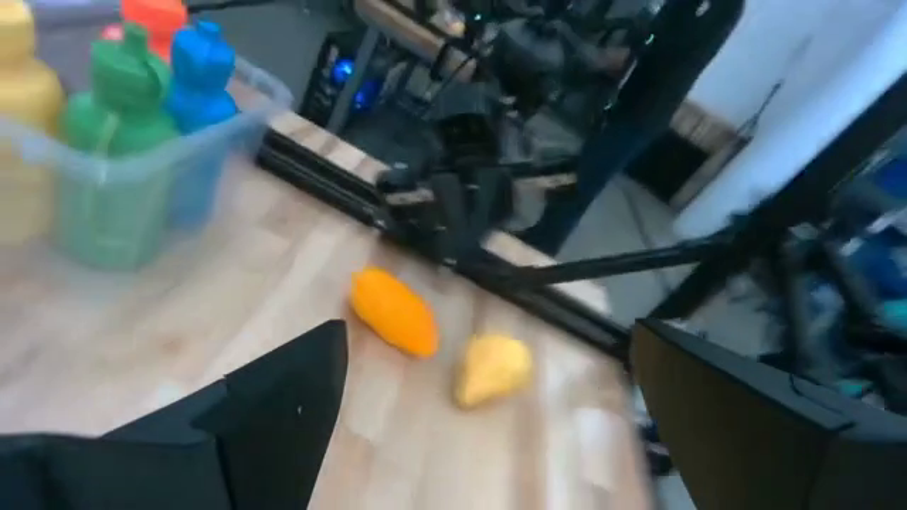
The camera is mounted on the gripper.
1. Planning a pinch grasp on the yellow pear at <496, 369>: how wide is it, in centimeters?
7.4
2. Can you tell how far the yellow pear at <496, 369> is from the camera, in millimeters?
479
